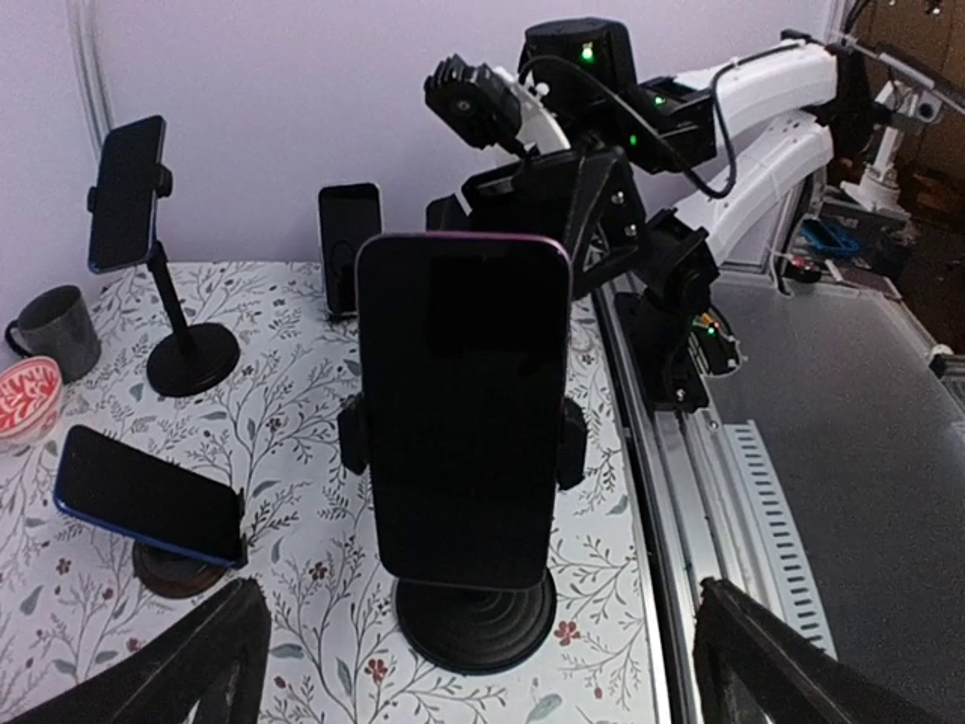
The horizontal and vertical correction to target the black phone stand at 471,632 is one centimetre left and twenty-one centimetres down.
From the fingertips, the distance to the handset at 122,202 comes to forty-five centimetres.
Projected onto the approach axis, the distance from the fingertips to the black phone stand at 471,632 comes to thirteen centimetres.
